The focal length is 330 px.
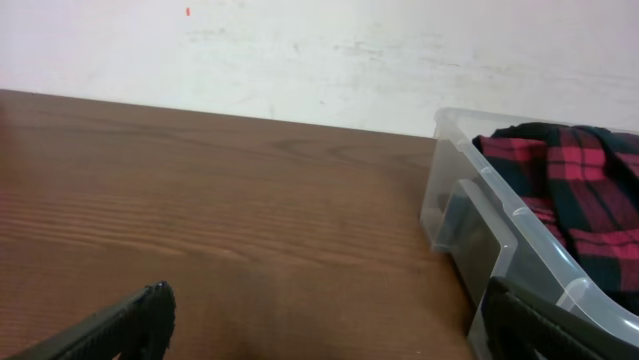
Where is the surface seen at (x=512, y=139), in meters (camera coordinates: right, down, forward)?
(0.187, -0.041, 0.317)

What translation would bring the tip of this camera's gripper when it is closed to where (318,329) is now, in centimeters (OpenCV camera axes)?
(-0.3, 8.9, 17.2)

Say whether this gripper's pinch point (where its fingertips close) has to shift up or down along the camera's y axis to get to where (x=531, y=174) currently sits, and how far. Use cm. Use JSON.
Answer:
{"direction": "up", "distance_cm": 4.0}

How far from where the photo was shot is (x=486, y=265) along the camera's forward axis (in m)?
0.26

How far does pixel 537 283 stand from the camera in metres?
0.21

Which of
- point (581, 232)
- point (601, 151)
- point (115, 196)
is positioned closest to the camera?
point (581, 232)

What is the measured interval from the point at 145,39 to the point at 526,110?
0.70 meters

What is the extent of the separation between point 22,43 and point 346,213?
636 mm

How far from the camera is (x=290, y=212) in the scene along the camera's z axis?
390mm

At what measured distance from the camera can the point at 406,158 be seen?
1.817ft

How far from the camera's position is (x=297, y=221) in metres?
0.38

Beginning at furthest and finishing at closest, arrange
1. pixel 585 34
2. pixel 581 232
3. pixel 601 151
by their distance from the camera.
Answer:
pixel 585 34 > pixel 601 151 > pixel 581 232

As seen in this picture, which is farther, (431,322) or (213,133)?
(213,133)

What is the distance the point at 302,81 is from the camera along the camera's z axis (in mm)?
586

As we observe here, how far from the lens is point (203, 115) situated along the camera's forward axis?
59.5cm

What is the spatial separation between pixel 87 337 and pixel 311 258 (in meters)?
0.28

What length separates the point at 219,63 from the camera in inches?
22.52

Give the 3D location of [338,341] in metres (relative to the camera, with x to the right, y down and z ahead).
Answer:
(0.013, 0.129, 0.260)

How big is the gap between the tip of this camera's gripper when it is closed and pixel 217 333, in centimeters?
19.7

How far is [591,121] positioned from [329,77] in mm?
509

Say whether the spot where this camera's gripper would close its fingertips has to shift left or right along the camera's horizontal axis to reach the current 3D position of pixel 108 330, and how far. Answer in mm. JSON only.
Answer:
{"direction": "left", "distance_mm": 44}

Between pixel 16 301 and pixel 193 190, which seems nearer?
pixel 16 301

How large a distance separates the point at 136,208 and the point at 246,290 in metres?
0.17

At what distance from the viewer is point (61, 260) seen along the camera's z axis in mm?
290

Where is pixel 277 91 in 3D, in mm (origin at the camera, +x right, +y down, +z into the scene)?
(-83, -164, 595)

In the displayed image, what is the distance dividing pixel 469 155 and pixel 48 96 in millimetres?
706

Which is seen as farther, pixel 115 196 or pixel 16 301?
pixel 115 196
